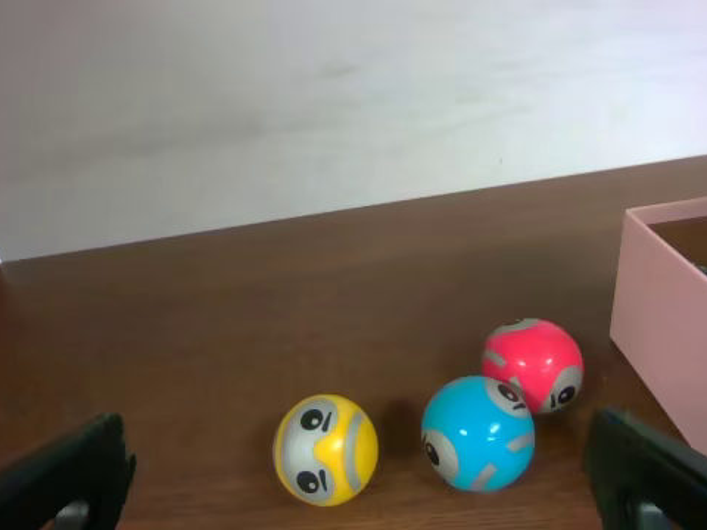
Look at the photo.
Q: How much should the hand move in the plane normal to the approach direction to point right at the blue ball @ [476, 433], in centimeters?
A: 5.6cm right, 10.4cm down
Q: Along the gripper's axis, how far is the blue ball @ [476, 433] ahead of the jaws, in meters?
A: roughly 0.103m
